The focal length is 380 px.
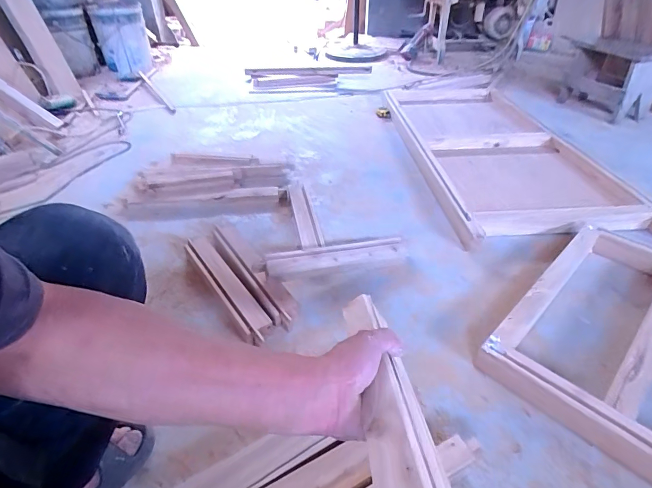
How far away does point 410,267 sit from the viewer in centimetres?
93.8

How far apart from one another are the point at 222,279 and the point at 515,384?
625mm

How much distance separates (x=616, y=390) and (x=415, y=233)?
0.565m

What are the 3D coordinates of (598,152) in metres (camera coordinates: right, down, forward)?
(1.058, -0.355, 1.482)

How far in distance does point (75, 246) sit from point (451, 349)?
631mm

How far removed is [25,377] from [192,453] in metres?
0.389

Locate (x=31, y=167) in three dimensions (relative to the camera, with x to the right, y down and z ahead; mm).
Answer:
(-1089, -282, 1413)

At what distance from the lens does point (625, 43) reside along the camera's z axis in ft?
5.126

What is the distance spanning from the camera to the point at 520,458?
0.585 metres

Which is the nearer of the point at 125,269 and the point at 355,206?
the point at 125,269

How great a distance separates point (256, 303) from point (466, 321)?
436 mm

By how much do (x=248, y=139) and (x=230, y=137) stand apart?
89 millimetres

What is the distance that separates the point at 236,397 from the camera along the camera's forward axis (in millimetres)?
308

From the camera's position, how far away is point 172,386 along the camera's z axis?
297mm

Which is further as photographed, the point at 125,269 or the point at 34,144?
the point at 34,144

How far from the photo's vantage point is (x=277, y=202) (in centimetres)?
120.4

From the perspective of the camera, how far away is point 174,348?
0.305 metres

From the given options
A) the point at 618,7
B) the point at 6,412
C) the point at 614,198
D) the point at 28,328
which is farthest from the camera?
the point at 618,7

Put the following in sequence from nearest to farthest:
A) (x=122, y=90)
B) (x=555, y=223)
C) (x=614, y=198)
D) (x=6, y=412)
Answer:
(x=6, y=412) → (x=555, y=223) → (x=614, y=198) → (x=122, y=90)

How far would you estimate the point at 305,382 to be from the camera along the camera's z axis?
317 mm

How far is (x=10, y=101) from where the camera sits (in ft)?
5.140

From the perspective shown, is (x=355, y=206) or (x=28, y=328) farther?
(x=355, y=206)

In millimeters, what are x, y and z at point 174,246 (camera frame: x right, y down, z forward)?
(-414, 8, 1044)
